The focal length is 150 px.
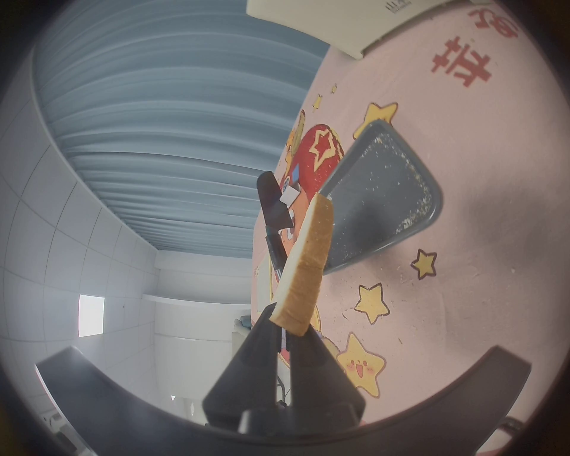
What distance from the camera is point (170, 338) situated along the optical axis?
255.8 cm

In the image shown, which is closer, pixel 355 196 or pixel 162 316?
pixel 355 196

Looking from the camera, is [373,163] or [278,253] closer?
[373,163]

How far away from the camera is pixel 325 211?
8.1 cm

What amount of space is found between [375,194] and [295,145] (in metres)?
0.292

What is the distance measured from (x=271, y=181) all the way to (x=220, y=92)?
71.2 centimetres

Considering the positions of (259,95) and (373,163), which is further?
(259,95)

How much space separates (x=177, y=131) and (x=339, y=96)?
103.3cm

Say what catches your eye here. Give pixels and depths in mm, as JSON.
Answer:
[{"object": "tray", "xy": [385, 195], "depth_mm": 111}, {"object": "bread", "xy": [304, 265], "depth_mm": 62}]

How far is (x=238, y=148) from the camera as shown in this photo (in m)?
0.982

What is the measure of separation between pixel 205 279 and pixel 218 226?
2.052 metres

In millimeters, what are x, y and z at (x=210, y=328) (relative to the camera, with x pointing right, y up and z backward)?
(-1725, -2344, -2976)

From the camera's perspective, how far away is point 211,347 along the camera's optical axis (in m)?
2.827

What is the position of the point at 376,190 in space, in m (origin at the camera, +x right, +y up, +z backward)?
(0.080, 0.033, -0.122)

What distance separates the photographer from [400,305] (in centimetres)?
9.0

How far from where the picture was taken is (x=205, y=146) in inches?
35.97

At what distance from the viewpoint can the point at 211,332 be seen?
9.700 feet

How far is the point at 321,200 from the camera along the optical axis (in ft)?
0.282
